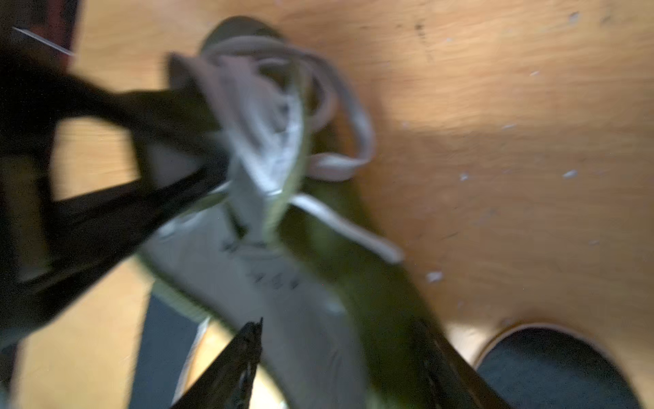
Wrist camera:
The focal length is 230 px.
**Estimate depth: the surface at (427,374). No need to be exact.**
Looks like 8 cm.

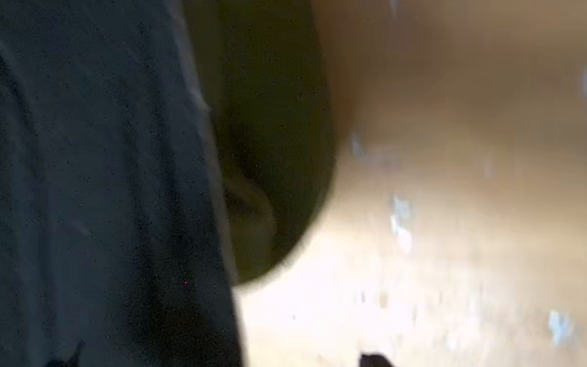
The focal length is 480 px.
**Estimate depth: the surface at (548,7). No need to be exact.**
Looks like 14 cm.

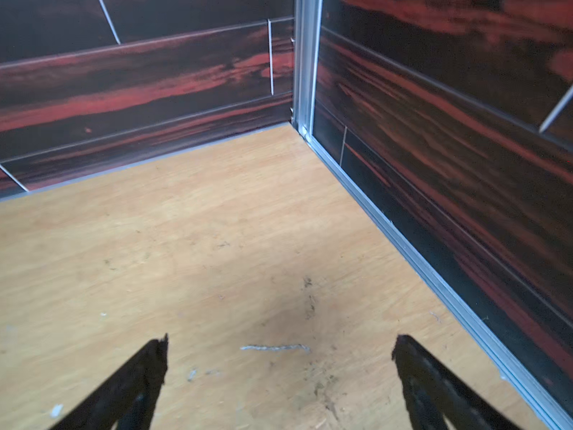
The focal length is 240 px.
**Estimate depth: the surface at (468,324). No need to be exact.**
Looks like 28 cm.

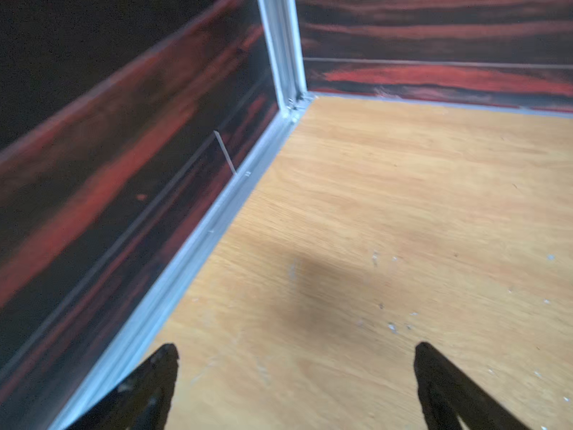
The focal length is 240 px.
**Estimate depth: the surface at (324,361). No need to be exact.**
Looks like 20 cm.

